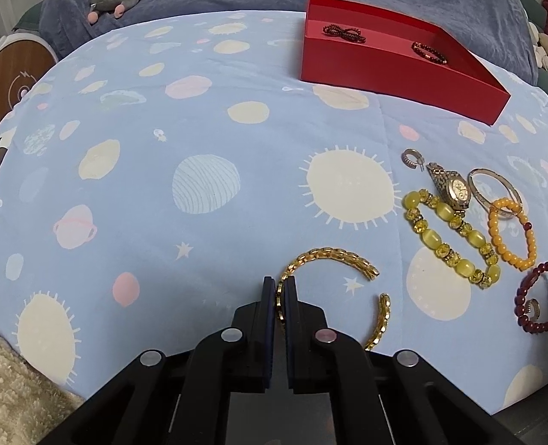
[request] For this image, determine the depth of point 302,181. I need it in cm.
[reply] roughly 16.8 centimetres
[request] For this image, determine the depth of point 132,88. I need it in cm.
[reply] roughly 23.4 centimetres
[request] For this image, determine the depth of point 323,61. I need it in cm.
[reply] roughly 20.8 centimetres
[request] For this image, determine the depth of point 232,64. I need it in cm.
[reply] roughly 25.2 centimetres
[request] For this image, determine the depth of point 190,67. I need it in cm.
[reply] roughly 25.1 centimetres
